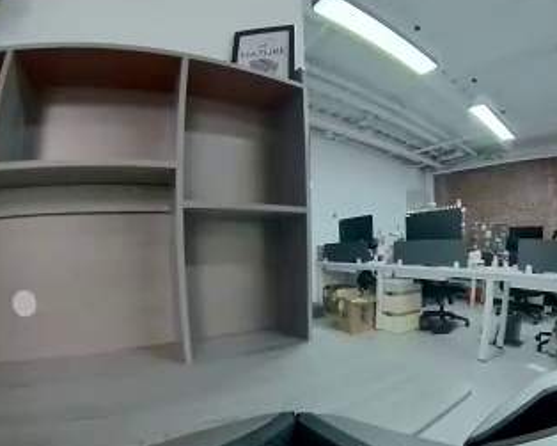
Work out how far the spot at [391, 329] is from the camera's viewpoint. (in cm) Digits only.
270.2
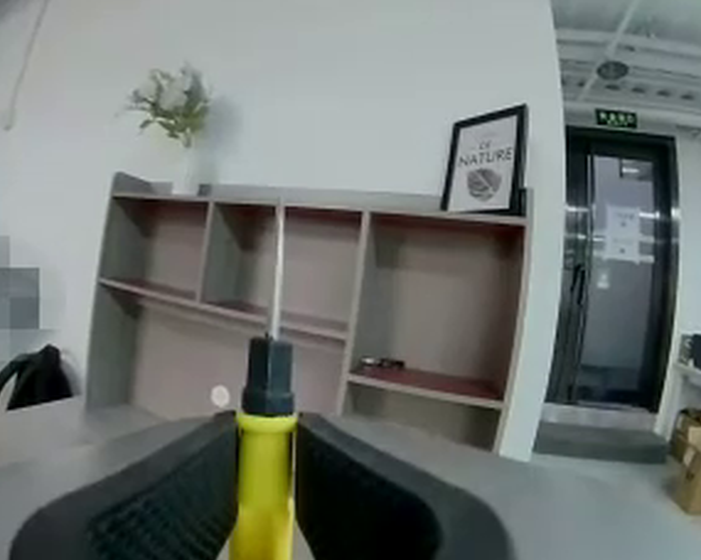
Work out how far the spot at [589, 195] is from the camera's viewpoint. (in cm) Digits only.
320.5
